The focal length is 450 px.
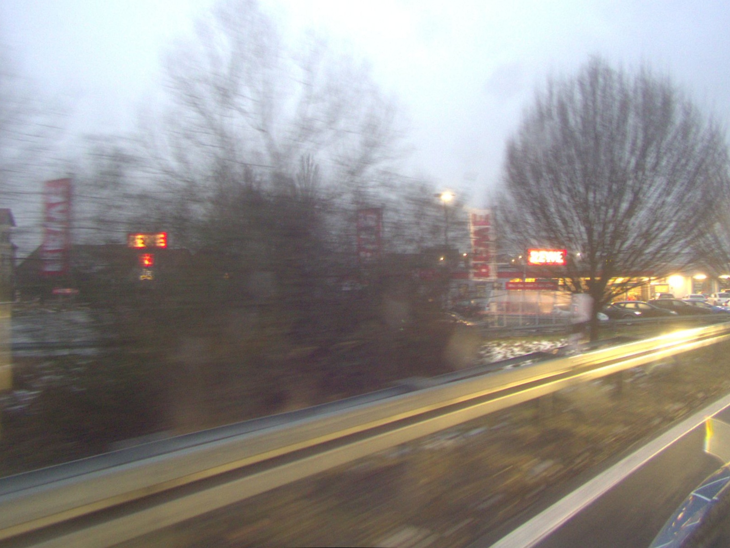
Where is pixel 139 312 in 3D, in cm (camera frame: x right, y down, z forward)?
(-189, 31, 371)

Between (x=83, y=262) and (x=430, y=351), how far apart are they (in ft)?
37.4

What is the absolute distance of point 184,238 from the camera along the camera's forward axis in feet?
13.1

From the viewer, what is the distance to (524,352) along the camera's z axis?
21.4 metres

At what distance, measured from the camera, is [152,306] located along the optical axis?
4.06m

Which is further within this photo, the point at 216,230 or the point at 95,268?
the point at 95,268

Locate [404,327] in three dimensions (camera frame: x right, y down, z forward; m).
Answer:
(0.50, 0.64, 5.74)

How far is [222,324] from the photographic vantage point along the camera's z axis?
146 inches

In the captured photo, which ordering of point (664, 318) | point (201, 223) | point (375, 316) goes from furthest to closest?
point (664, 318) > point (375, 316) > point (201, 223)

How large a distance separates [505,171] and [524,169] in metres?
0.93

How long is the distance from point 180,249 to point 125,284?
37.1 inches

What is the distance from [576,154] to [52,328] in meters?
12.0

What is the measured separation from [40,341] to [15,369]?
10.8m

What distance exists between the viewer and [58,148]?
772 centimetres

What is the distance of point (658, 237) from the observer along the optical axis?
11945 millimetres

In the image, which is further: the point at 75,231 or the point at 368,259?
the point at 368,259

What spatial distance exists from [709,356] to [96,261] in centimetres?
992

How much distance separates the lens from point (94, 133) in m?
4.08

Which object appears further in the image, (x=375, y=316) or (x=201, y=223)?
(x=375, y=316)

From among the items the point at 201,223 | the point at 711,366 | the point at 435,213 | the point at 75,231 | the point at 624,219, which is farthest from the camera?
the point at 624,219

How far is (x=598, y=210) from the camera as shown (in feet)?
40.4

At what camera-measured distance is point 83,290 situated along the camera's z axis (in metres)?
4.14

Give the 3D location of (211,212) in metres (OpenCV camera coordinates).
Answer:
(-1.44, -0.56, 4.17)
